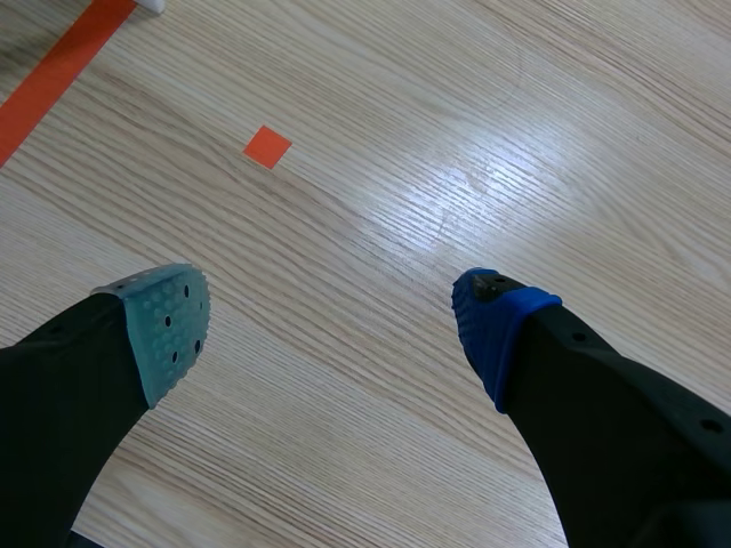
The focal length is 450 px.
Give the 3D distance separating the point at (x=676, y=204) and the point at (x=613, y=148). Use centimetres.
Somewhere around 5.6 centimetres.
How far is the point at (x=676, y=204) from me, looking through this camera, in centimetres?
About 29.1 centimetres from the camera.
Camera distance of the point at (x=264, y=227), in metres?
I'd say 0.246 metres.
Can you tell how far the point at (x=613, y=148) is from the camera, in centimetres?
I'd say 29.0 centimetres.
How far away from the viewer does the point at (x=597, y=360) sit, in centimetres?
About 7.8 centimetres.
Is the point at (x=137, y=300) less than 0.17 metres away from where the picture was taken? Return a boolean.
true
